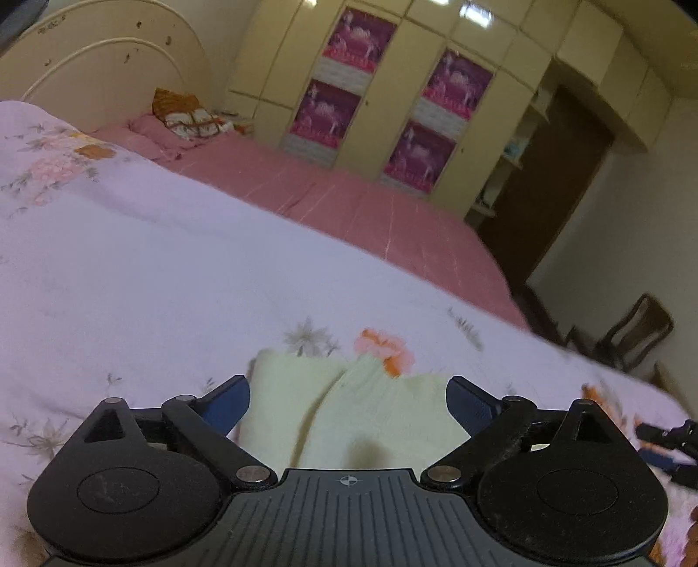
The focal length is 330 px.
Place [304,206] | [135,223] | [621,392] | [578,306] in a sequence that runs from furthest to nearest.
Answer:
[578,306]
[304,206]
[621,392]
[135,223]

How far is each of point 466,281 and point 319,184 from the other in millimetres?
766

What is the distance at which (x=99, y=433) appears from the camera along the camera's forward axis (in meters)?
0.068

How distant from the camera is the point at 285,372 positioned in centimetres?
18.5

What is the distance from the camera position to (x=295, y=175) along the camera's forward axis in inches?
57.70

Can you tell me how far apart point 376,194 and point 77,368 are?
1603mm

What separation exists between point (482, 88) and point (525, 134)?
78.2 cm

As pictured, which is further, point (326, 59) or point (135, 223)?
point (326, 59)

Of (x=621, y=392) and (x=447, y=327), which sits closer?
(x=447, y=327)

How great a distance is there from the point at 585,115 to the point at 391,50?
200.5 cm

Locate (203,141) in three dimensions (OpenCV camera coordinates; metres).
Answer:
(-0.769, -0.849, 1.442)

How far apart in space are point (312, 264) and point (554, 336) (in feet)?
10.038

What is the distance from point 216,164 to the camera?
1.227m

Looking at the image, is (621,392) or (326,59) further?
(326,59)

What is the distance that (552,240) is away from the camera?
2.903 meters

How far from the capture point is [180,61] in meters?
1.232

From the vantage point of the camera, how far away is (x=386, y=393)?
0.678 ft

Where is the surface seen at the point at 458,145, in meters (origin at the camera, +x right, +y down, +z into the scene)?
(0.815, -1.171, 2.130)

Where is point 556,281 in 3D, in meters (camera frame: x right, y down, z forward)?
(2.165, -0.218, 2.917)

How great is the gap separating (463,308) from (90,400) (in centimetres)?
34.4

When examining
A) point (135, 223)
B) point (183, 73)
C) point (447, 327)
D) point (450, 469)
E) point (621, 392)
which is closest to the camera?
point (450, 469)

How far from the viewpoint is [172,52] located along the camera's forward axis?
1122 mm

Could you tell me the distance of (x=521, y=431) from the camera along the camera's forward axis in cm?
7.6
